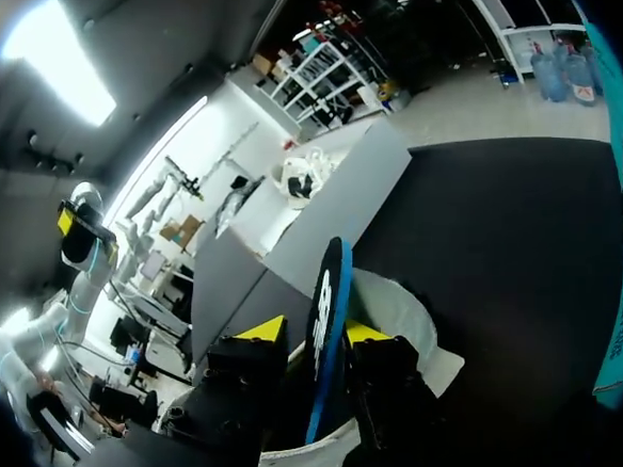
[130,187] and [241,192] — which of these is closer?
[241,192]

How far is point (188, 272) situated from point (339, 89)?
14.096 ft

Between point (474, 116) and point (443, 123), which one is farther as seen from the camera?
point (443, 123)

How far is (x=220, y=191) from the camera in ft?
13.197

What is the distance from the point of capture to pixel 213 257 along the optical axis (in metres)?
0.978

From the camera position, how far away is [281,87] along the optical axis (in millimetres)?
3921

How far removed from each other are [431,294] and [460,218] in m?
0.095

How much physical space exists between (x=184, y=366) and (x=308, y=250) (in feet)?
6.592

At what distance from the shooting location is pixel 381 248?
27.8 cm

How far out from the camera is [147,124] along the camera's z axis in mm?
3350

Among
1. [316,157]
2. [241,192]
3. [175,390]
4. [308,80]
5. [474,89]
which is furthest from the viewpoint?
[308,80]

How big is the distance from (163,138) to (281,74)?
2.691 m

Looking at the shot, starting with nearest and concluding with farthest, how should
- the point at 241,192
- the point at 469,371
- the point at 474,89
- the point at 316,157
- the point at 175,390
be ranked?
the point at 469,371, the point at 316,157, the point at 241,192, the point at 474,89, the point at 175,390

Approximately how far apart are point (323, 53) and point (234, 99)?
2.391 m

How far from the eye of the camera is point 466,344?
13.3cm

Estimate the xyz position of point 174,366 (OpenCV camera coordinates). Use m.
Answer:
(-1.456, 1.392, 1.757)

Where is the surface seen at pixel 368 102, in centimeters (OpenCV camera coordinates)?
(86.0, -199.6, 295.9)

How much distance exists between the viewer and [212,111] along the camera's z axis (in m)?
3.930

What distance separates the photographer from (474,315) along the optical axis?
0.471 feet

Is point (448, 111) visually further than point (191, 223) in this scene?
No

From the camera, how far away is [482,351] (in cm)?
11.9

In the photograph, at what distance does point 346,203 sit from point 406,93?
333.7cm

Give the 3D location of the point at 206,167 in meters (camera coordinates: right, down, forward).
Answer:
(-2.123, -1.332, 4.095)
